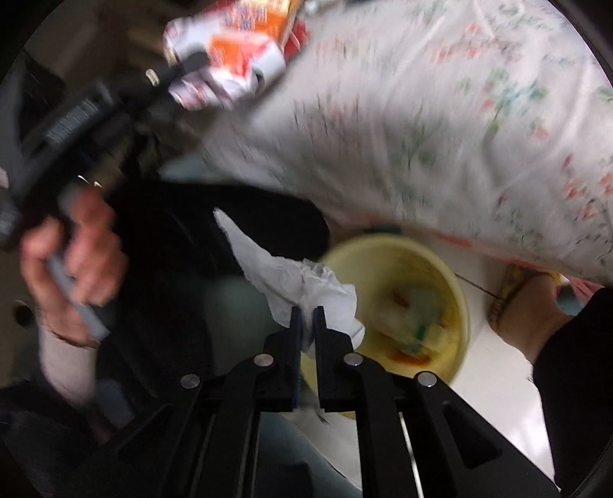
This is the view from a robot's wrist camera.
Estimate the camera's range to the spot at (164, 86).
1. 13.6 centimetres
2. 32.2 centimetres
3. 20.9 centimetres
4. 8.8 centimetres
Answer:
4. 8.8 centimetres
Estimate the camera's range to the spot at (341, 159).
1. 22.7 centimetres
2. 3.2 centimetres
3. 6.1 centimetres
4. 11.8 centimetres
Answer:
4. 11.8 centimetres
Estimate the camera's range to the spot at (148, 312).
1. 10.6 centimetres
2. 18.8 centimetres
Answer:
2. 18.8 centimetres
Estimate the camera's range to the spot at (304, 177).
1. 16.5 centimetres
2. 31.8 centimetres
Answer:
1. 16.5 centimetres
Estimate the camera's range to the spot at (271, 151).
1. 25.8 centimetres
2. 15.6 centimetres
Answer:
2. 15.6 centimetres
